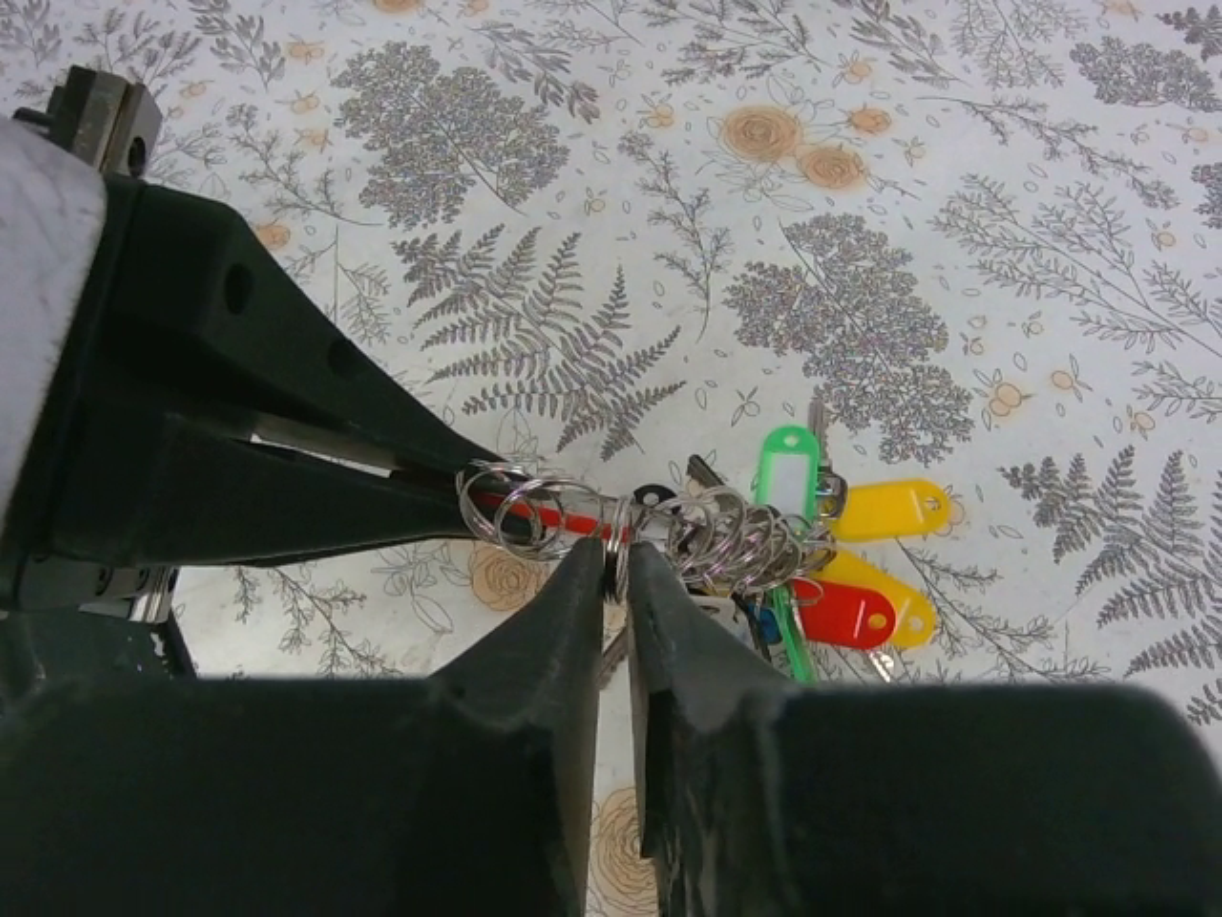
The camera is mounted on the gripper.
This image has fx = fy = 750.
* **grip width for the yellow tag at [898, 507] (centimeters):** 2.0
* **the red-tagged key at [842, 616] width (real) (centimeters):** 2.1
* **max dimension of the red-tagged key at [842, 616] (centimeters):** 3.4
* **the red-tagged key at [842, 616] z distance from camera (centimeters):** 25.0
